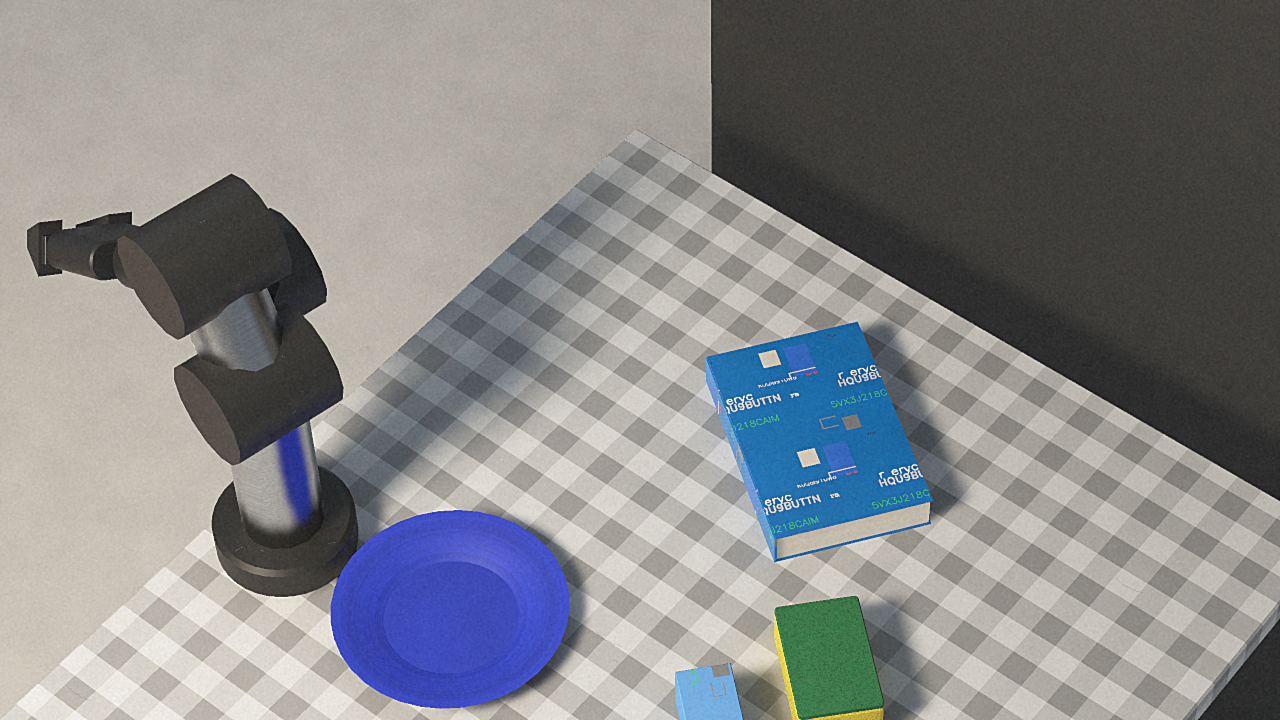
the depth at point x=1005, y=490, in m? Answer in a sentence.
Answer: Its depth is about 2.5 m.
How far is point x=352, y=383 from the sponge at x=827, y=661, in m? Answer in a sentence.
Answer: That's roughly 1.2 m.
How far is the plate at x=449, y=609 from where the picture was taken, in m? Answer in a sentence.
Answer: I'd say 2.4 m.
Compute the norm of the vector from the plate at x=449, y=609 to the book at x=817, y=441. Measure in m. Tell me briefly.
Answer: Estimated: 0.3 m.
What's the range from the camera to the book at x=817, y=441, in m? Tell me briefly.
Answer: Roughly 2.5 m from the viewpoint.
